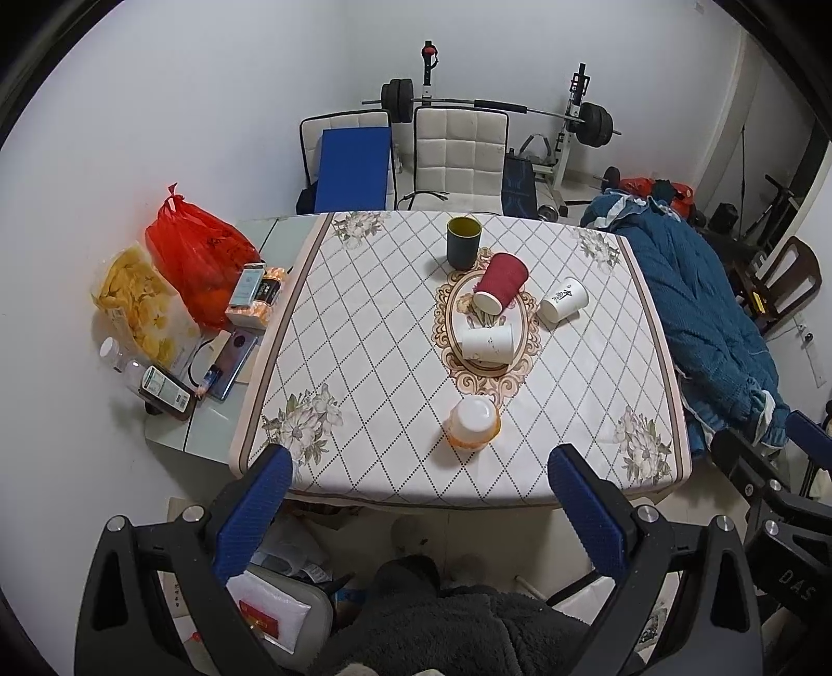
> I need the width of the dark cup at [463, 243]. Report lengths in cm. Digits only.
6.5
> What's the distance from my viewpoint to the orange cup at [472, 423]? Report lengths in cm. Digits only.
42.6
